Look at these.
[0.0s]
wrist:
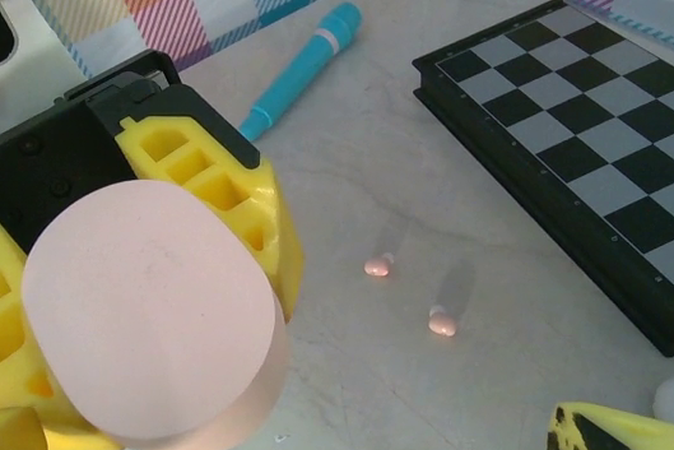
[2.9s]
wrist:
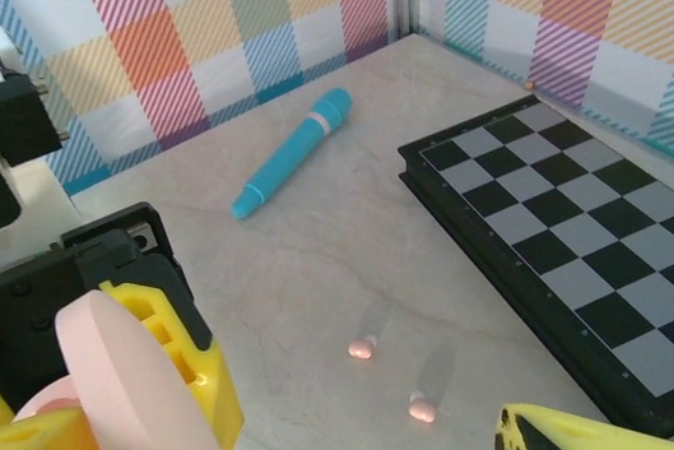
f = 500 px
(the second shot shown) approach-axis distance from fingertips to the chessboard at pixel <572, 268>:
303 millimeters
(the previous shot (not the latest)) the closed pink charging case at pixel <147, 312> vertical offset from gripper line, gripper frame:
up by 23 millimeters
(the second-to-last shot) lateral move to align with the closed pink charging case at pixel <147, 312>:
left by 26 millimeters
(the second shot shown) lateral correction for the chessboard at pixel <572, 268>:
right
